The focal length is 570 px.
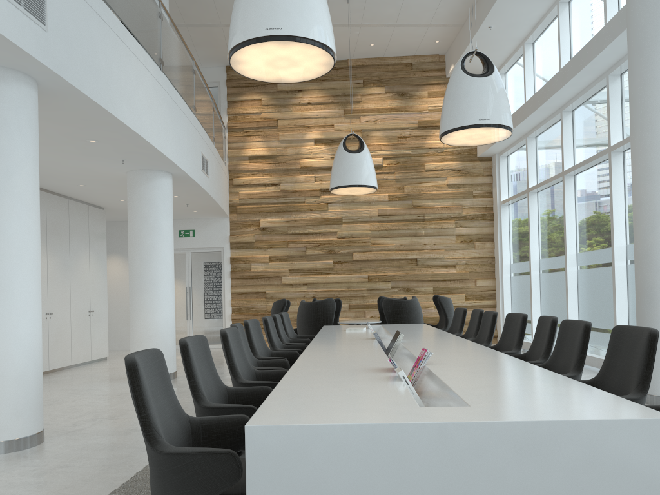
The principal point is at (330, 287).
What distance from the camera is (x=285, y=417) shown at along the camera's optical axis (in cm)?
213

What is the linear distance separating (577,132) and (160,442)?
9286mm

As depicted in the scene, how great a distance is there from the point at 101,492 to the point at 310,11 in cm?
367

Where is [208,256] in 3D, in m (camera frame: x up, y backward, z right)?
(0.72, -13.68, -2.91)

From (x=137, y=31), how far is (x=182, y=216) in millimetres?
6646

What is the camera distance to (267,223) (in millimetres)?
13426

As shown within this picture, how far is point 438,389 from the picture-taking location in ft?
9.57

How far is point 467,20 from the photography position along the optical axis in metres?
11.5

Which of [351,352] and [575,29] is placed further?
[575,29]

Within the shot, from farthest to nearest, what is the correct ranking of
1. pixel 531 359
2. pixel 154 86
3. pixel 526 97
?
pixel 526 97, pixel 154 86, pixel 531 359

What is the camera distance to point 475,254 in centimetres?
1312

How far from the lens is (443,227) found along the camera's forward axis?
517 inches

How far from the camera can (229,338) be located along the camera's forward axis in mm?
3978

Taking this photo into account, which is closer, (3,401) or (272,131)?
(3,401)

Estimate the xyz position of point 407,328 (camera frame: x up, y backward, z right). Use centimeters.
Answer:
(-54, -744, 100)

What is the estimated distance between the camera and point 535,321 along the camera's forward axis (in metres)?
11.2

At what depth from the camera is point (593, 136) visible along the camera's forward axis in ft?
29.3

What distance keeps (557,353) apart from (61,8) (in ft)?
16.2

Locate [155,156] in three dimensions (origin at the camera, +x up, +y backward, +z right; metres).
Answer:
(1.74, -7.64, -2.33)

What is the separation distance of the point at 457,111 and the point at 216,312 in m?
8.53

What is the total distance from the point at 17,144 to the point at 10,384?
195cm

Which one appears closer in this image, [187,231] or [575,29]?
[575,29]

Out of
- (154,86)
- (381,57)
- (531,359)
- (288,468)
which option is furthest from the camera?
(381,57)
